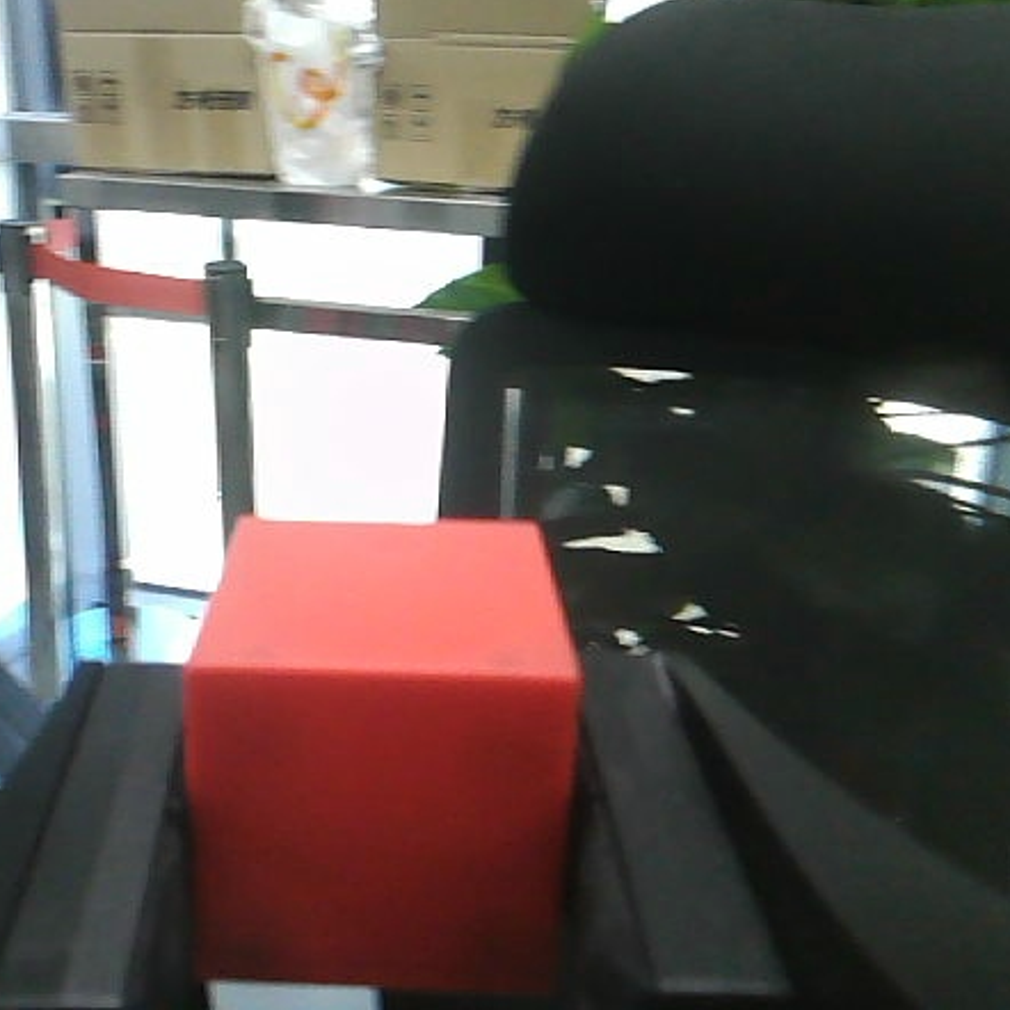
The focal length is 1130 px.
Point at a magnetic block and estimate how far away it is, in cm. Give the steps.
Pixel: (382, 672)
Edges: (185, 754), (573, 758)
Span in the image = √((573 - 185)² + (758 - 754)²) = 388 px
Actual span ≈ 3.1 cm
Distance = focal length × actual span / span in the image = 1130 × 3.1 / 388 = 9.0 cm
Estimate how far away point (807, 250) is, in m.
0.579
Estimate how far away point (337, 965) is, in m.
0.096
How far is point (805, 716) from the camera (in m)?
0.608
